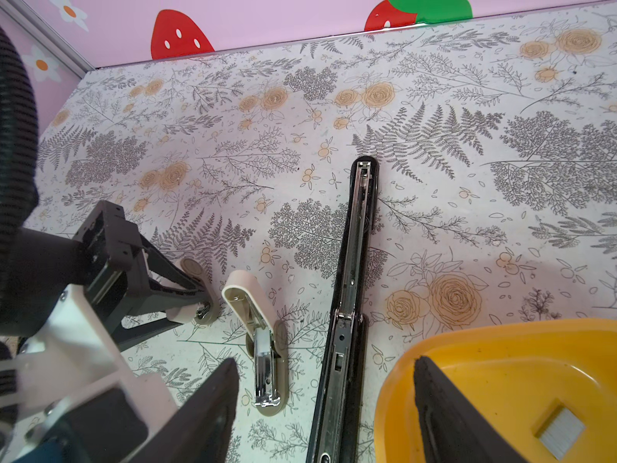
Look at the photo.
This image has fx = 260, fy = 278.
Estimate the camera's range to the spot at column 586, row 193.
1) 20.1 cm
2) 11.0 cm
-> 1
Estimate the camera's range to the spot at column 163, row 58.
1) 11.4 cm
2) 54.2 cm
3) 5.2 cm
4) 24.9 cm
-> 2
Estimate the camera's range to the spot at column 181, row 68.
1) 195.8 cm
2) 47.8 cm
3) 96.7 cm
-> 2
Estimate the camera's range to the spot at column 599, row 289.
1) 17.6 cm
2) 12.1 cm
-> 1
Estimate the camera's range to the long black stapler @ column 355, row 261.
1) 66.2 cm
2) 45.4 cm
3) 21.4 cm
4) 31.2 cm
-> 3
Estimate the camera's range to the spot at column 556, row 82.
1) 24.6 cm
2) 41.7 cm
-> 1
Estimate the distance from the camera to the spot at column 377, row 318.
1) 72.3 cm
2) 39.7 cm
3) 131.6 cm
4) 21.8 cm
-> 4
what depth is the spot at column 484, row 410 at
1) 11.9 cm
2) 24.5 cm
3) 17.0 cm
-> 3
